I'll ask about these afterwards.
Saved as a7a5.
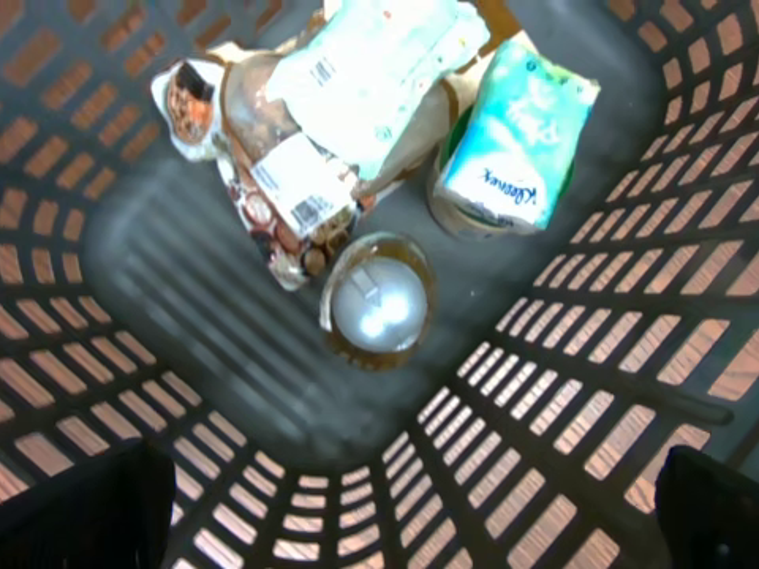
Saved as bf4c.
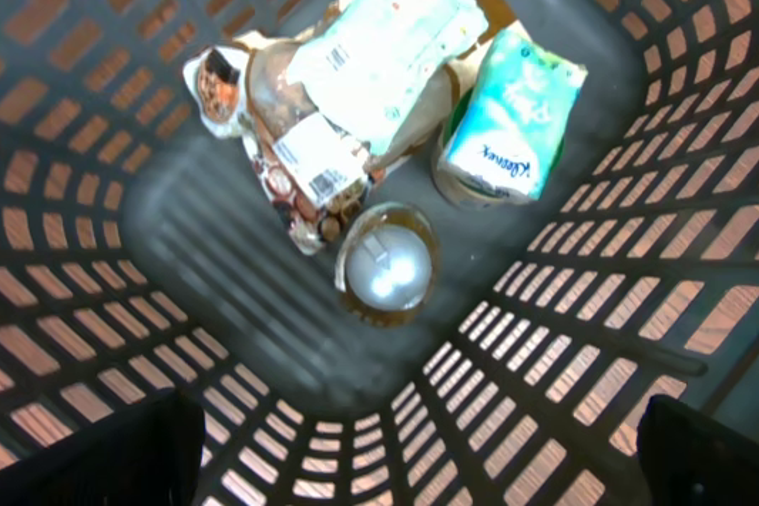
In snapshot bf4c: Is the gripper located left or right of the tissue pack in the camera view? Left.
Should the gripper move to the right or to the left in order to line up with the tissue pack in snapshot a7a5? Right.
